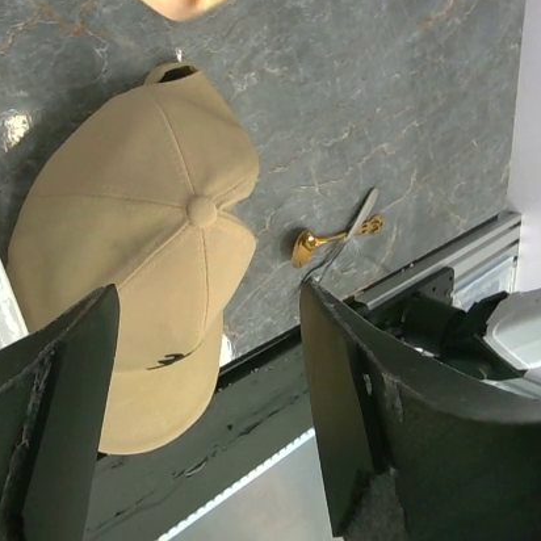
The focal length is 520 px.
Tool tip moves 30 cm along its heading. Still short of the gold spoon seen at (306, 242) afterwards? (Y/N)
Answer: N.
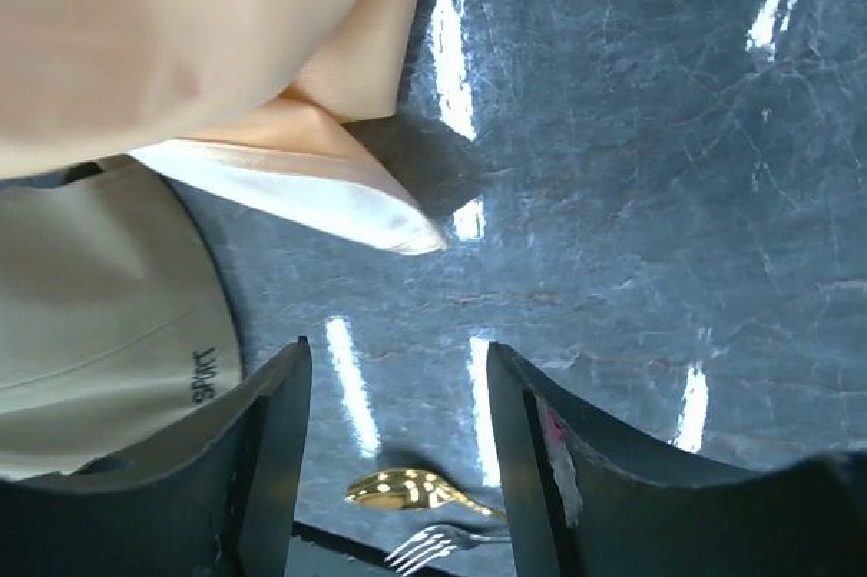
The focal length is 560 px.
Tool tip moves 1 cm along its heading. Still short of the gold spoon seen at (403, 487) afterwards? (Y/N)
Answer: Y.
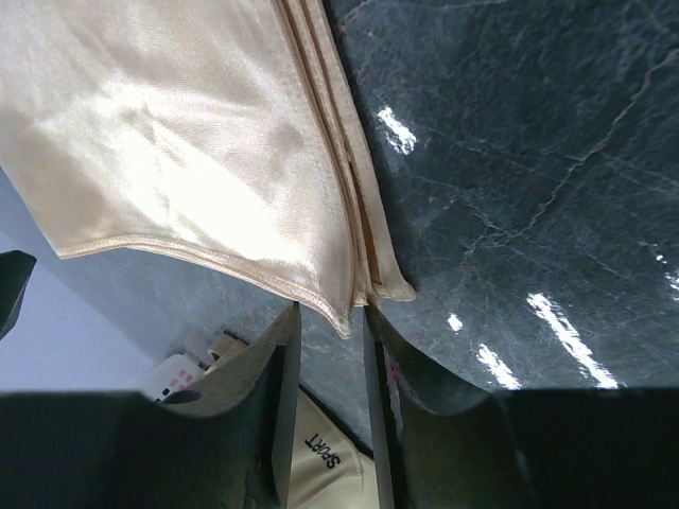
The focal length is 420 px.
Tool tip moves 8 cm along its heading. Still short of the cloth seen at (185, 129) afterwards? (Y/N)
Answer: N.
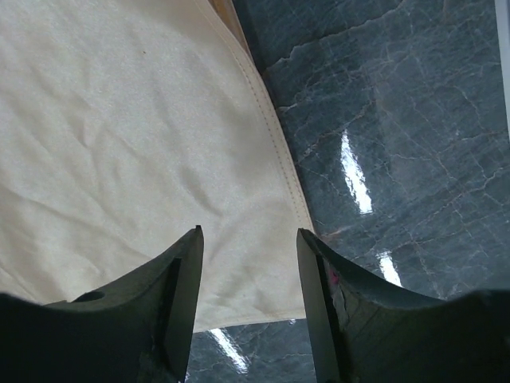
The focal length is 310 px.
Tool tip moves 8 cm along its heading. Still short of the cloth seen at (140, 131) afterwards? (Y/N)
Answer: N.
